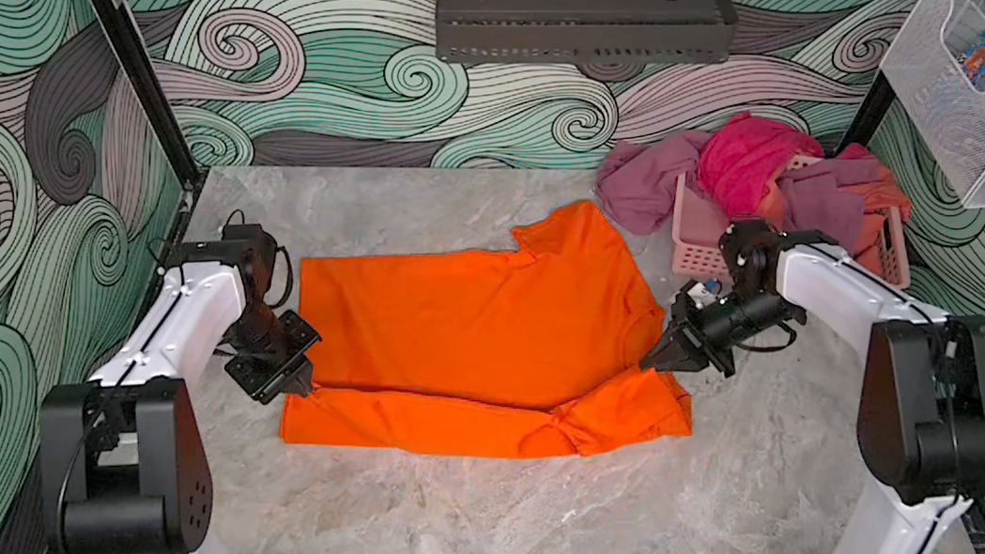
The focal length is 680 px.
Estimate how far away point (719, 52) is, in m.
0.925
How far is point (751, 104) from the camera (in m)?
1.166
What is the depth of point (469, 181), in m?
1.234
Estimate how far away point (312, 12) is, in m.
1.045
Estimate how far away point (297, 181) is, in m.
1.234
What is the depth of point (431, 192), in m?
1.211
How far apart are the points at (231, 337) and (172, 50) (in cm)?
58.5
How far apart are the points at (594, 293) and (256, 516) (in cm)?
56.9
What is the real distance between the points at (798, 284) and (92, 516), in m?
0.632
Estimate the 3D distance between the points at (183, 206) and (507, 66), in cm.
64.2
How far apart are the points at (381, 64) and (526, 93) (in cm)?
24.4
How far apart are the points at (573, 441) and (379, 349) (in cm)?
31.4
